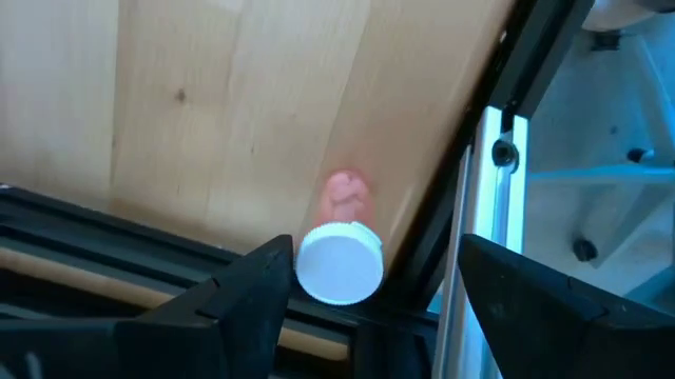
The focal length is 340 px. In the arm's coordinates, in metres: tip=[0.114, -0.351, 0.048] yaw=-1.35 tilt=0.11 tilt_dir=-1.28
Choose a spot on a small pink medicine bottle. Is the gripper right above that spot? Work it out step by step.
Small pink medicine bottle: pixel (339, 259)
Spot straight below the gripper: (372, 252)
Gap right in the picture ≈ -0.012 m
Gap up in the picture ≈ 0.003 m
Picture right, in the arm's axes = (cos(yaw), sin(yaw)) = (cos(-1.35), sin(-1.35)) = (0.219, -0.976)
Picture up, in the arm's axes = (-sin(yaw), cos(yaw)) = (0.976, 0.219)
Move = gap right × picture right + gap up × picture up = -0.012 × (0.219, -0.976) + 0.003 × (0.976, 0.219) = (0.000, 0.012) m
Target = tip + move = (0.114, -0.351) + (0.000, 0.012) = (0.114, -0.339) m
Distance to move = √(0.000² + 0.012²) = 0.012 m
Lined up (within 0.02 m)? 0.012 < 0.02, so yes
